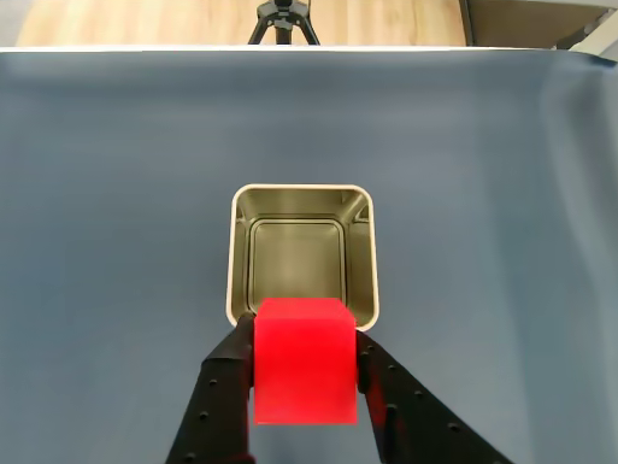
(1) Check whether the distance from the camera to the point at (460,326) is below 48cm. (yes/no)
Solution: Yes.
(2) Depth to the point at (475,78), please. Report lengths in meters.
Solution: 0.281m.
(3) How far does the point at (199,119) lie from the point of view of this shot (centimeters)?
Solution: 25.9cm.
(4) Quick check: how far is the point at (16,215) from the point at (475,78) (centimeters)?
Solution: 43.0cm.
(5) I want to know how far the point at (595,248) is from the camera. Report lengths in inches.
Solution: 10.9in.
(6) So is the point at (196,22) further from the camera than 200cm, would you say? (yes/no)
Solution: No.
